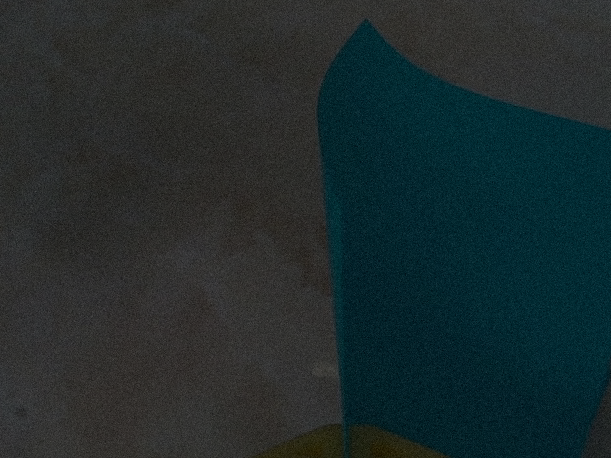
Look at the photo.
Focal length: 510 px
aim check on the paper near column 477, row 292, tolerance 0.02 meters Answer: no
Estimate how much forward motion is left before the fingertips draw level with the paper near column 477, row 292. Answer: approx. 0.051 meters
